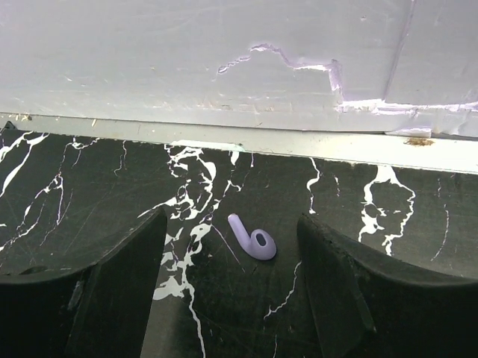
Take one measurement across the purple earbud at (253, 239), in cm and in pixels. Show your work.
Real size ≈ 3.3 cm
Edges: (229, 215), (272, 258)
Apparent size = √((272 - 229)² + (258 - 215)²) = 61 px
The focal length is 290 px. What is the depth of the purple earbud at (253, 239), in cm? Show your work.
Depth = focal length × real size / apparent size = 290 × 3.3 / 61 = 15.7 cm
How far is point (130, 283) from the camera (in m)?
0.097
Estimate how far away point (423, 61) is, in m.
0.134
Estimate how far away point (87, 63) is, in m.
0.189
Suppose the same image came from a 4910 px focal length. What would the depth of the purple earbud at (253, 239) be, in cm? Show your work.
Depth = focal length × real size / apparent size = 4910 × 3.3 / 61 = 265.6 cm
